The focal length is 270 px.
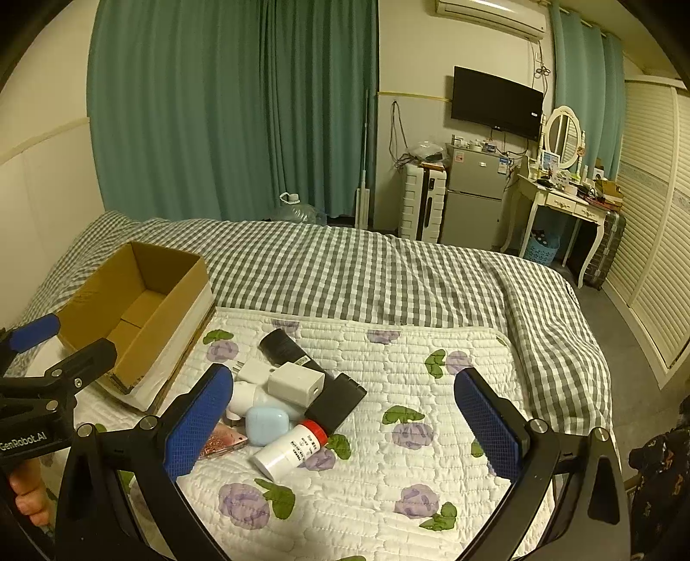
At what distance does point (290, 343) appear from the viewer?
0.357m

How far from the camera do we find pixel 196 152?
3.967 feet

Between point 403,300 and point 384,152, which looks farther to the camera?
point 384,152

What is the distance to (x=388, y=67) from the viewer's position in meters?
1.462

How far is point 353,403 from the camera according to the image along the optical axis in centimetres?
26.6

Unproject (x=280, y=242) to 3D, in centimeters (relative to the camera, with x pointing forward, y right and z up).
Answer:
(51.6, -12.9, 9.4)

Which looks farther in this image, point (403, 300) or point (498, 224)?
point (498, 224)

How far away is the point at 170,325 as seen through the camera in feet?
0.901

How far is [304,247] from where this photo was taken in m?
0.505

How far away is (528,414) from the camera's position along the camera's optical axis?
0.257 metres

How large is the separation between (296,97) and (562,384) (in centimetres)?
236.2

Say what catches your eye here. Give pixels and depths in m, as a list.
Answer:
- floral quilted mat (388, 431): 0.269 m
- black flat block (339, 396): 0.270 m
- black cylinder (280, 345): 0.352 m
- red cap (315, 430): 0.243 m
- pale blue case (266, 424): 0.247 m
- dressing table (556, 207): 1.311 m

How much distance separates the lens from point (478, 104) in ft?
4.573

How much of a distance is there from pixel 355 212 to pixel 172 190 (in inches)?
59.75

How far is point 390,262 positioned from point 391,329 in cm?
14.9

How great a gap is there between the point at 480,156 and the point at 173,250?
1729 mm

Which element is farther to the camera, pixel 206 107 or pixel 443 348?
pixel 206 107

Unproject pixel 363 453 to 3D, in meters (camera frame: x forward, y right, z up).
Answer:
(0.245, 0.020, -0.174)
